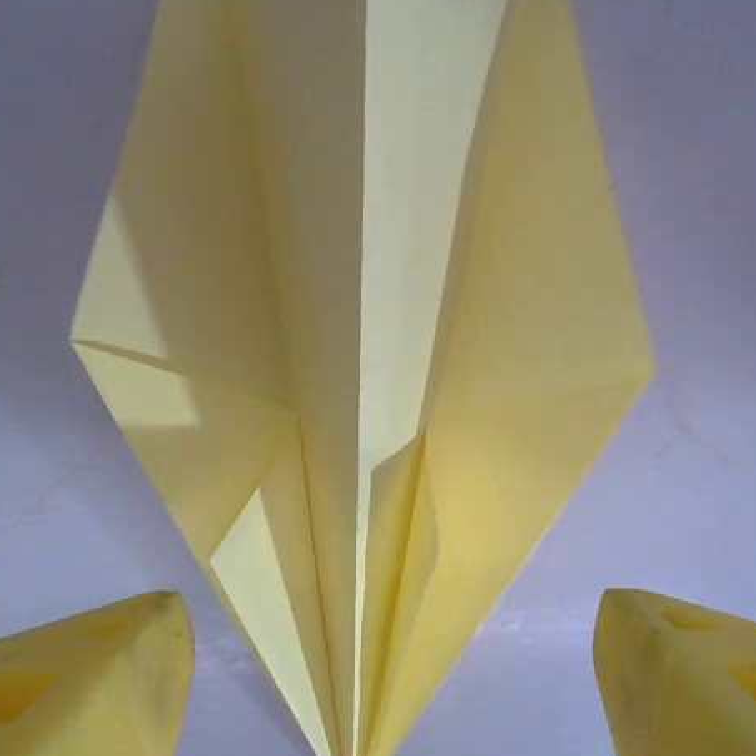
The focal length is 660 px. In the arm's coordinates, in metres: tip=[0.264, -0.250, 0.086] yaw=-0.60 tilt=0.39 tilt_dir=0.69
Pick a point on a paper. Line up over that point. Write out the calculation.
Paper: at (360, 335)
Where the gripper would land: (371, 536)
Gap right in the image ≈ -0.001 m
Gap up in the image ≈ 0.040 m
Image right, in the arm's axes = (cos(yaw), sin(yaw)) = (cos(-0.60), sin(-0.60)) = (0.825, -0.565)
Image up, in the arm's axes = (-sin(yaw), cos(yaw)) = (0.565, 0.825)
Move = gap right × image right + gap up × image up = -0.001 × (0.825, -0.565) + 0.040 × (0.565, 0.825) = (0.022, 0.034) m
Goal = tip + move = (0.264, -0.250) + (0.022, 0.034) = (0.286, -0.216) m
Distance to move = √(0.022² + 0.034²) = 0.040 m
Already lined up (within 0.02 m)? 0.040 ≥ 0.02, so no
